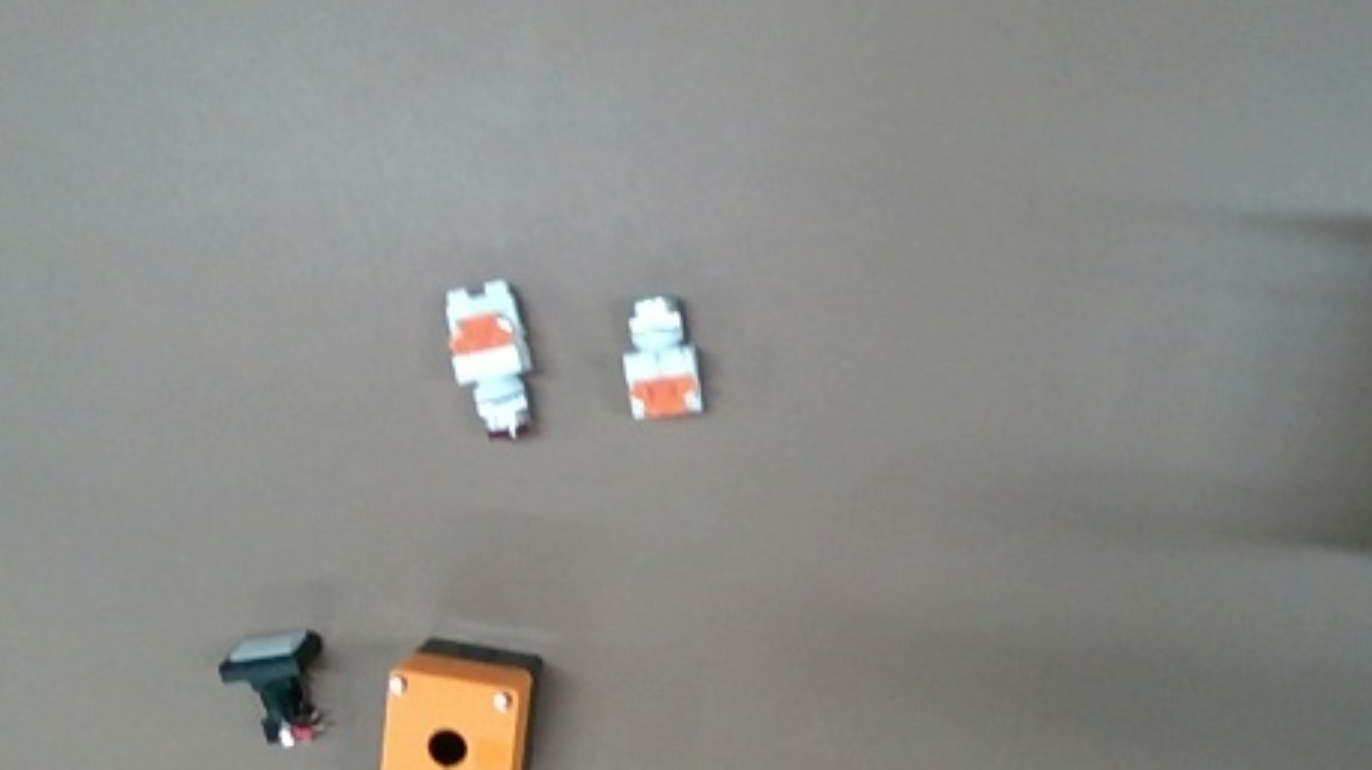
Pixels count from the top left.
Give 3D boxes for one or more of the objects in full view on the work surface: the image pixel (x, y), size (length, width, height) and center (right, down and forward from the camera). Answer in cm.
- white orange plastic connector: [489, 355], [8.3, 3.9, 2.7], [-10.6, -1.4, 64.1] cm

